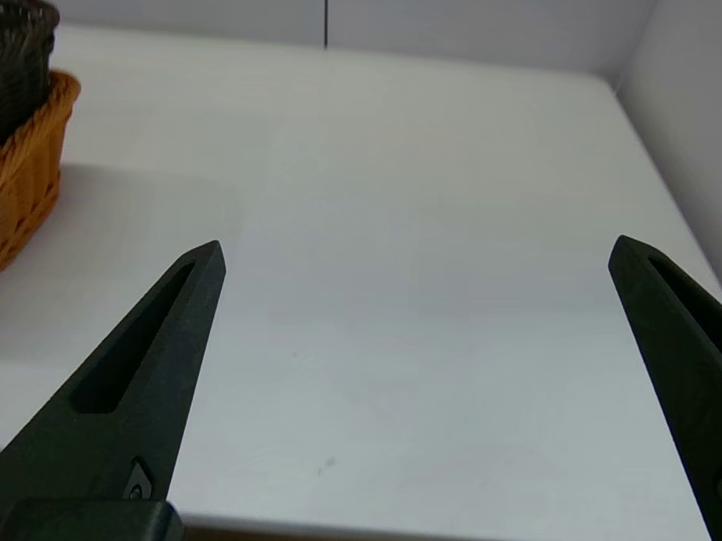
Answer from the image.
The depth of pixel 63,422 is seventy-four millimetres.
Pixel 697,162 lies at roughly four hundred sixty-nine millimetres from the camera.
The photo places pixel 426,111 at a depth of five hundred fifty-nine millimetres.
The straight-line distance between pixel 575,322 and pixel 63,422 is three hundred thirty-nine millimetres.
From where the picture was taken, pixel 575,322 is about three hundred fifty-two millimetres away.
